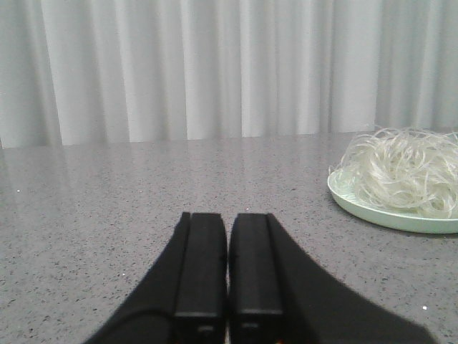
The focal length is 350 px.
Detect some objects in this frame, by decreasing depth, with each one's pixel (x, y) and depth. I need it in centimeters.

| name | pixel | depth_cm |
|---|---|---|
| light green plate | [342, 194] | 42.6 |
| white noodle pile | [408, 170] | 36.9 |

